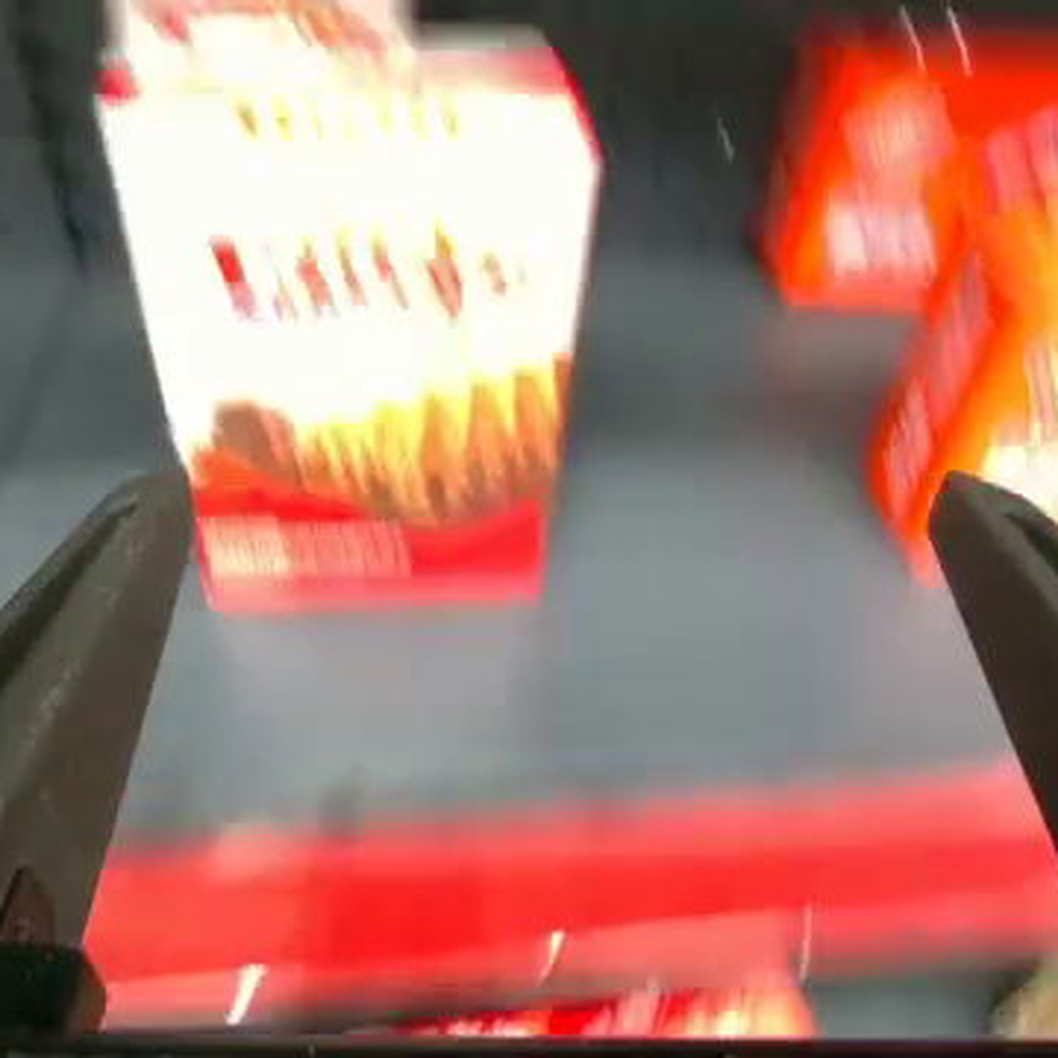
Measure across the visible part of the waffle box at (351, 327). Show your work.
Physical size ≈ 11.2 cm
Opposite edges: (157, 370), (582, 277)
Apparent size = √((582 − 157)² + (370 − 277)²) = 435 px
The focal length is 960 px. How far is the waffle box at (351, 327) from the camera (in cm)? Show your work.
Depth = focal length × physical size / apparent size = 960 × 11.2 / 435 = 24.7 cm
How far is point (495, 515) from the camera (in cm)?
28.7
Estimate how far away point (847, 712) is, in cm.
27.1
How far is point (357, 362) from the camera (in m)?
0.254
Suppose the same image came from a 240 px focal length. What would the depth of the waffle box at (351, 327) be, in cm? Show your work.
Depth = focal length × physical size / apparent size = 240 × 11.2 / 435 = 6.2 cm
